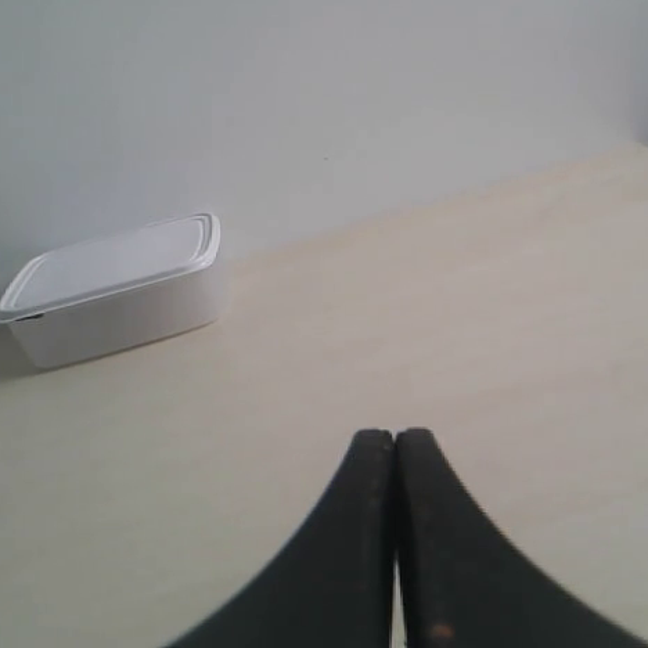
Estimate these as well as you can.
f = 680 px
How long is it, the container?
7.1 inches
How far away does the container sit from the point where this was shot?
22.1 inches
